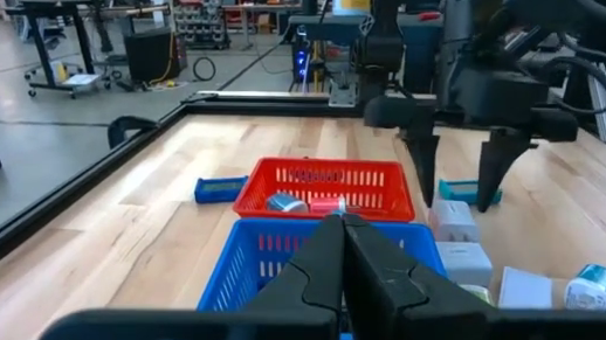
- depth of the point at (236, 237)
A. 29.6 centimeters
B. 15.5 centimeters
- A
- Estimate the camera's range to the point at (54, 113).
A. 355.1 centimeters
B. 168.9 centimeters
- A
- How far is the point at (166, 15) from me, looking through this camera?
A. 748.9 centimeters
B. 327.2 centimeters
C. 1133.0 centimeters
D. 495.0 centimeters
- D
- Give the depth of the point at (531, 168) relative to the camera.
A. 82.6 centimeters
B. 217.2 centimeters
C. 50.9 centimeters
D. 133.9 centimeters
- C
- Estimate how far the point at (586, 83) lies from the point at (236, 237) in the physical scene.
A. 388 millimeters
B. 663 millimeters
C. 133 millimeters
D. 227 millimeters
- B
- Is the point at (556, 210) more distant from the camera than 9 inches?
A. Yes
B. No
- A
